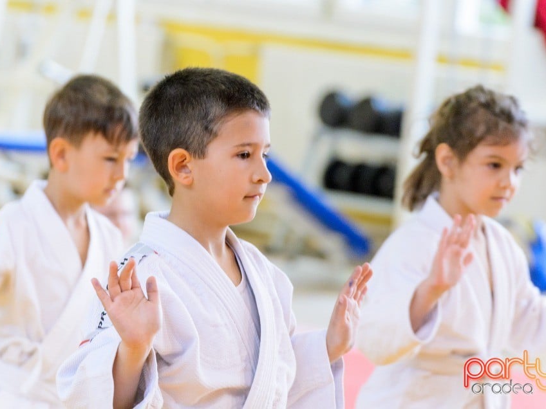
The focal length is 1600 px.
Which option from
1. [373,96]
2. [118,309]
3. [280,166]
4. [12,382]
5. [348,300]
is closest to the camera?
[118,309]

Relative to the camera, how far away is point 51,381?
171 inches

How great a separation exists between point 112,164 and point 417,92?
5.38m

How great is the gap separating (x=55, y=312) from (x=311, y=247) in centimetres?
889

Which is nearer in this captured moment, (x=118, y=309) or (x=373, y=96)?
(x=118, y=309)

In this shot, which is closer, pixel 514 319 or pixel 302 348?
pixel 302 348

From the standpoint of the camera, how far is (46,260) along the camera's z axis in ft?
14.9

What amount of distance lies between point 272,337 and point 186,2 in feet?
37.0

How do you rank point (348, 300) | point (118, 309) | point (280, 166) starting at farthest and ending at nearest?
point (280, 166)
point (348, 300)
point (118, 309)

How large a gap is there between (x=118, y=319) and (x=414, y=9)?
35.5 feet

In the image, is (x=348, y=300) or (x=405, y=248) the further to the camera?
(x=405, y=248)

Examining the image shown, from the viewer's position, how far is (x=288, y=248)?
506 inches

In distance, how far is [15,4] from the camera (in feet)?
50.8

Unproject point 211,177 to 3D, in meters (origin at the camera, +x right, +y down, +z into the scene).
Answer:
(-0.13, -0.06, 3.29)

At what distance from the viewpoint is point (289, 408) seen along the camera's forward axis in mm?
3661

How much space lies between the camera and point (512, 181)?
4.52 meters

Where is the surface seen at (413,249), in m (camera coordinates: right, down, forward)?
(0.40, 0.13, 4.56)

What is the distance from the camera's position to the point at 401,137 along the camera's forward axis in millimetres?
11767

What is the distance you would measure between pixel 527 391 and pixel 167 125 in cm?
241

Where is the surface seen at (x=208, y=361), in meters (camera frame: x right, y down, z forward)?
(-0.13, 0.31, 3.18)

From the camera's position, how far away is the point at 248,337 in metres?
3.33

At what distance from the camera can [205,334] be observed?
3.19 metres

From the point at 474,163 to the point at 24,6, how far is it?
11.4 meters
